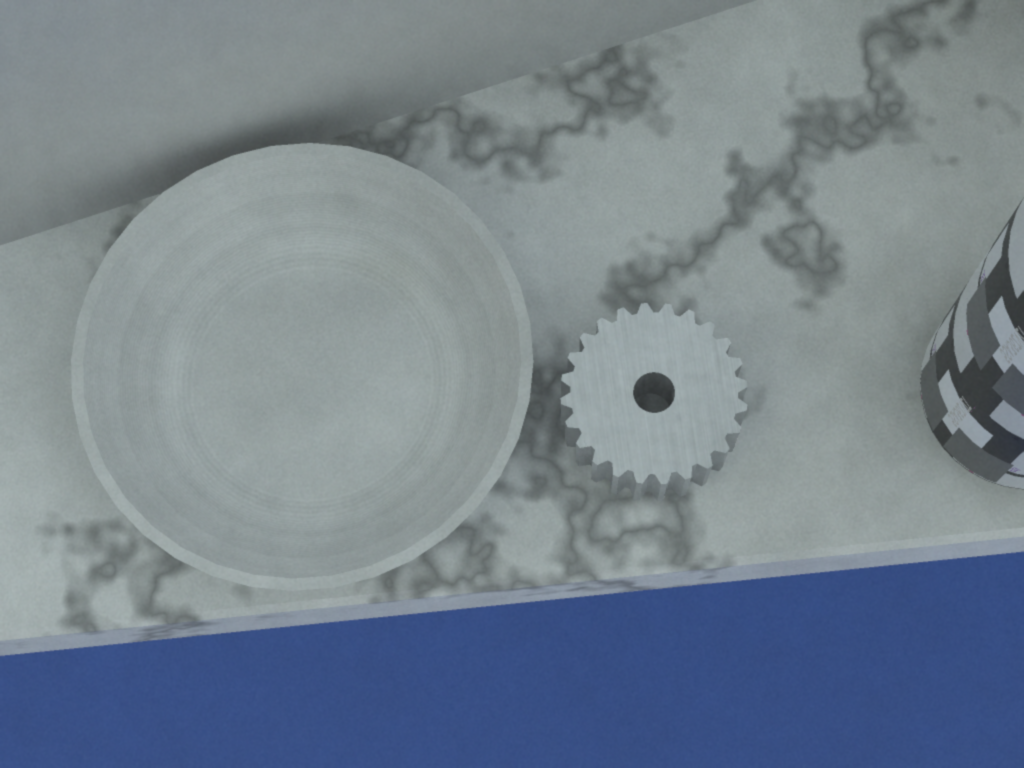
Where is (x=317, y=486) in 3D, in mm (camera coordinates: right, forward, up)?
(-50, 516, -26)

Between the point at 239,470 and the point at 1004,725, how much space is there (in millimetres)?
953

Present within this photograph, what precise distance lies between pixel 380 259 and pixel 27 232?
9.5cm

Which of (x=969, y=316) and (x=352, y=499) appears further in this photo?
(x=352, y=499)

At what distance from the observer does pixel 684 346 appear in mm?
505

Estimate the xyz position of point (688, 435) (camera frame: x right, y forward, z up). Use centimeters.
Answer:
(4.4, 49.9, -1.3)

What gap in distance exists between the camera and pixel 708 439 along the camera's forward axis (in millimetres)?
499

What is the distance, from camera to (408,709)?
1369 mm

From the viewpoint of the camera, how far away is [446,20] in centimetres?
49.9

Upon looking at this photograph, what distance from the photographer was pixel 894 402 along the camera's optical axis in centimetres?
52.2

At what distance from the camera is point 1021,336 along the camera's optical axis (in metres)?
0.42

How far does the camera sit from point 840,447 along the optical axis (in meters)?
0.52

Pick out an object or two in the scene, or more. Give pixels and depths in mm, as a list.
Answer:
- gear [666, 372]: 503 mm

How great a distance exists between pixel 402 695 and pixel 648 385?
2.912ft

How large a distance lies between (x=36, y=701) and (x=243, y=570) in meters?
0.94

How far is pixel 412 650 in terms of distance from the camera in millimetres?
1379

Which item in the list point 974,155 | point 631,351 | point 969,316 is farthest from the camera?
point 974,155
